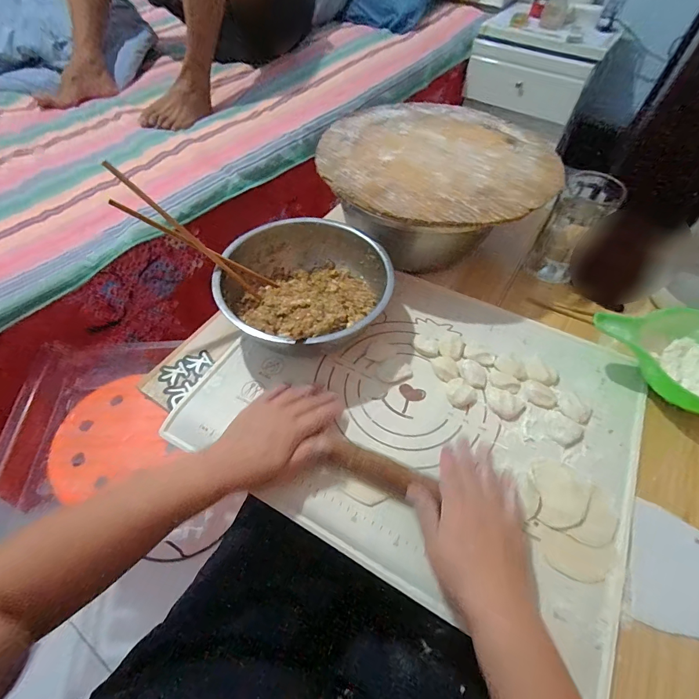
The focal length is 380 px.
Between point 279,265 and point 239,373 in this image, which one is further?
point 279,265

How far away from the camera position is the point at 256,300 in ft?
1.755

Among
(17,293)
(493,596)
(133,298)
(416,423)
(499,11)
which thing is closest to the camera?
(493,596)

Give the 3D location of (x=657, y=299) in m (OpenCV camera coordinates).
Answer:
(0.457, -0.073, 0.585)

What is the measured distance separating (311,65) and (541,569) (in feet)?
4.635

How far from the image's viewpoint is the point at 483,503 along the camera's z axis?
1.172 ft

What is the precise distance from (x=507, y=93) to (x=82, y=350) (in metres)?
1.696

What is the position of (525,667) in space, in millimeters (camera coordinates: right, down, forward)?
(128, 232, 274)

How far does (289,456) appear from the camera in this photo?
0.382 m

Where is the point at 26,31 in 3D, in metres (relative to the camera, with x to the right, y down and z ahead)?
(-0.885, -0.867, 1.022)

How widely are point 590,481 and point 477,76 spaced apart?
1.663m

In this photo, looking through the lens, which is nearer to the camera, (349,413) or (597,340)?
(349,413)

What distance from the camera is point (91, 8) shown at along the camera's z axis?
100.5 centimetres

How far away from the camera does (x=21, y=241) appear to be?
2.314ft

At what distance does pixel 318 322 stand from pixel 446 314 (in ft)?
0.651

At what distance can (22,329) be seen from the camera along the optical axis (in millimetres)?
634

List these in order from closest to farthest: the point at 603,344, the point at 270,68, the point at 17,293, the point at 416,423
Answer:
the point at 416,423 < the point at 603,344 < the point at 17,293 < the point at 270,68

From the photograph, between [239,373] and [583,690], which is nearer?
[583,690]

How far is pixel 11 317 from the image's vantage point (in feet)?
2.012

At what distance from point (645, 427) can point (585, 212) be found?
30.3 cm

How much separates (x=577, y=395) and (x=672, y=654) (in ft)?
0.842

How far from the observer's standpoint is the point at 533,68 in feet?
4.693

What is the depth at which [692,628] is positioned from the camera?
1.154 ft
